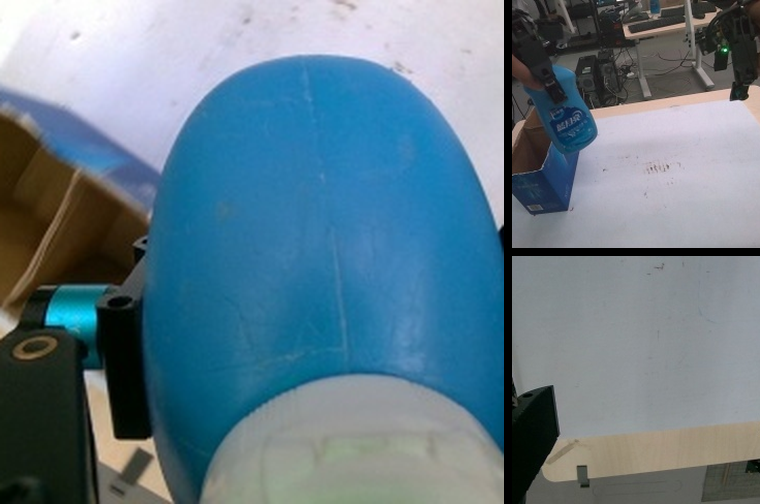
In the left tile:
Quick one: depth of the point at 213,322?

The depth of the point at 213,322 is 0.068 m.

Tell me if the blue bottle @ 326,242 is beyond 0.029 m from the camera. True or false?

True

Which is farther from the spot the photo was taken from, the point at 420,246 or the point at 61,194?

Out of the point at 420,246 and the point at 61,194, the one further from the camera is the point at 61,194.

